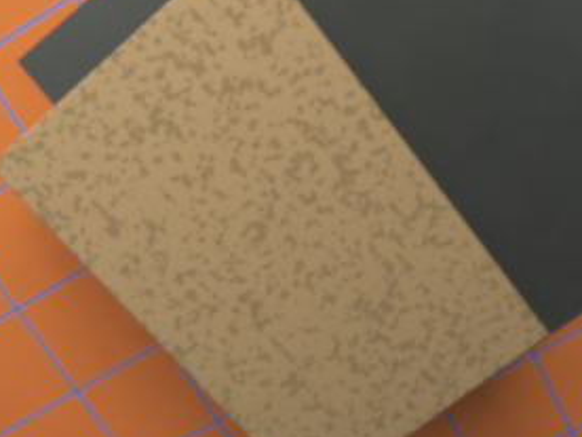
**Question:** Give me the depth of the box near <270, 226>. Measure in centimetres.
**Answer:** 27.5 cm

**Question:** Give me the depth of the spot at pixel <542, 224>. Measure in centimetres.
**Answer:** 38.0 cm

**Question:** Give me the depth of the spot at pixel <456, 131>. Measure in centimetres.
**Answer:** 36.2 cm

**Question:** Give me the depth of the spot at pixel <9, 258>. Measure in centimetres.
**Answer:** 35.0 cm

**Question:** Give me the depth of the spot at pixel <106, 93>. Measure in centimetres.
**Answer:** 25.6 cm

